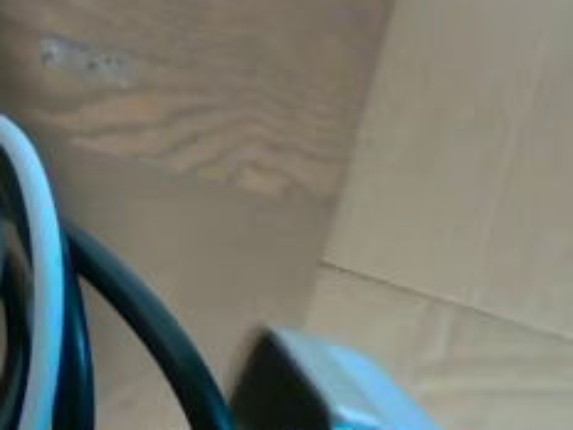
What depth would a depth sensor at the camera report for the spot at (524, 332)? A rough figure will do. Roughly 83 cm.
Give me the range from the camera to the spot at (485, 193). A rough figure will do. Roughly 85 cm.
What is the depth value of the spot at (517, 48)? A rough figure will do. Roughly 85 cm.
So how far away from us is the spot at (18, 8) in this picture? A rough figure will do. Roughly 38 cm.
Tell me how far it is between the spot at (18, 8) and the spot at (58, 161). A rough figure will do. Roughly 9 cm.
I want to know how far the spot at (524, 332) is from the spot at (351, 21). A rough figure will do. Roughly 36 cm.
